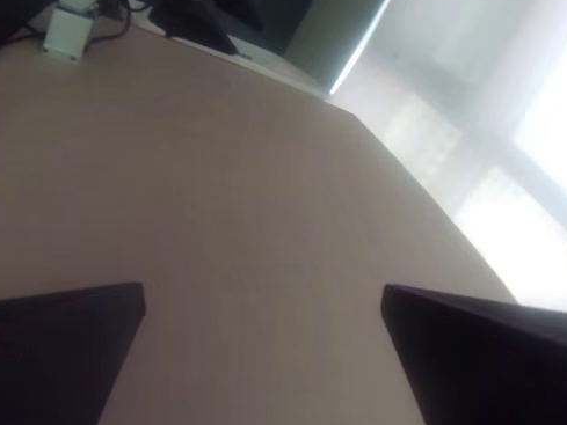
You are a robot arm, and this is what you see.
depth of point (113, 404): 163 mm
depth of point (50, 264): 205 mm
depth of point (428, 413): 83 mm
depth of point (205, 156): 411 mm
depth of point (110, 42): 560 mm
depth of point (160, 130): 407 mm
point (422, 117) distance from lens: 990 mm
